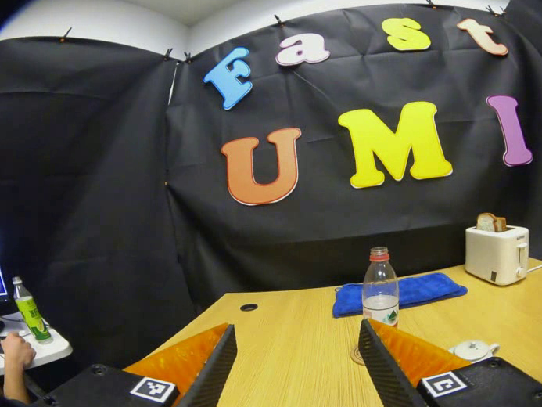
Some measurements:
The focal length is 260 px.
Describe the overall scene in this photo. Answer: A wooden table holds a few household items, including a clear bottle, a folded cloth and a toaster, with two gripper fingers reaching in from the bottom. Behind it hangs a black backdrop decorated with colorful letters. At the left edge, part of a person's arm and another bottle can be seen on a white surface.
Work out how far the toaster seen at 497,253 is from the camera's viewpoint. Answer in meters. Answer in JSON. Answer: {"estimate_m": 0.418}
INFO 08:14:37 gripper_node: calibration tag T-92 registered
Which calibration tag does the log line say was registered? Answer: The log line says tag T-92 was registered.
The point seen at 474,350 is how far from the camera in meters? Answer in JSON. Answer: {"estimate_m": 0.169}
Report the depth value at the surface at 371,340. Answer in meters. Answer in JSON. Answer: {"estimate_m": 0.108}
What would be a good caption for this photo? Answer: A robot gripper faces a tabletop with a bottle and a toaster in front of a lettered black backdrop.
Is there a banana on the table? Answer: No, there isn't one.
